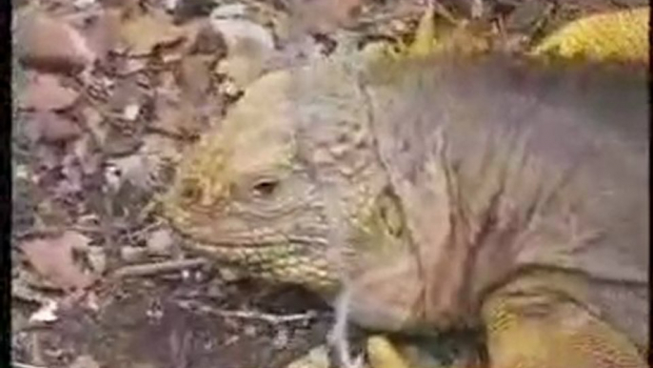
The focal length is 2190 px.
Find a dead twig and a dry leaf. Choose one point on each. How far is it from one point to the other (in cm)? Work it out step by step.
Dead twig: at (248, 314), depth ≈ 133.0 cm
Dry leaf: at (58, 259), depth ≈ 137.3 cm
Offset across the image ≈ 12.5 cm
Depth offset = 137.3 - 133.0 = 4.3 cm
Straight-line distance = √(offset across the image² + depth offset²) = √(12.5² + 4.3²) = 13.2 cm
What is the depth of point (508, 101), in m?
1.28
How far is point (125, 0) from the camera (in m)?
1.36
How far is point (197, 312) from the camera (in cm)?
134.1
